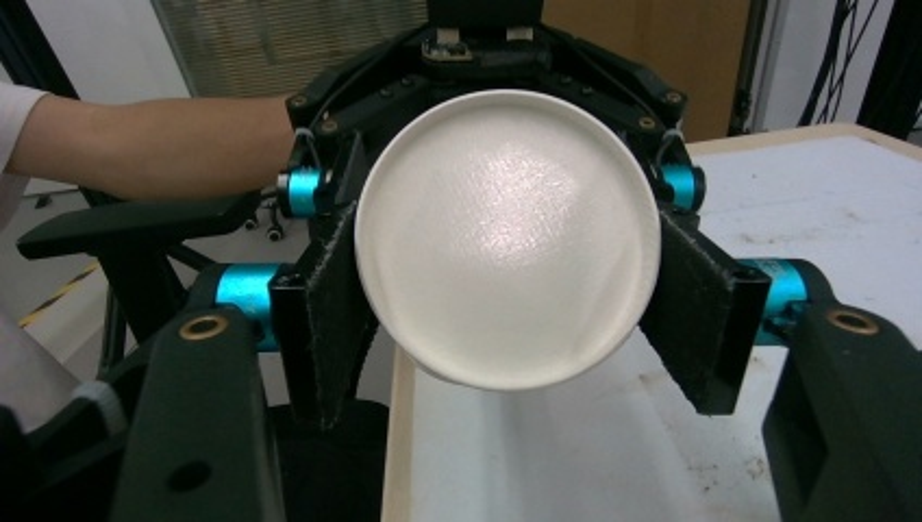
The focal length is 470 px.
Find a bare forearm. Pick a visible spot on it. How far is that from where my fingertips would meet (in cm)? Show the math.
Where the fingertips would meet: at (498, 288), depth ~ 11.2 cm
Bare forearm: at (157, 148), depth ~ 36.1 cm
Forward = object depth - fingertip depth = 36.1 - 11.2 = 24.9 cm
Right of the fingertips ~ -24.2 cm
Down from the fingertips ~ -9.2 cm
Straight-line distance = sqrt(forward**2 + right**2 + down**2) = sqrt(24.9**2 + (-24.2)**2 + (-9.2)**2) = 35.9 cm
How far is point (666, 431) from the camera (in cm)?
25.2
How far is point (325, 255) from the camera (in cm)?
7.9
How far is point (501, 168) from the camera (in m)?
0.093
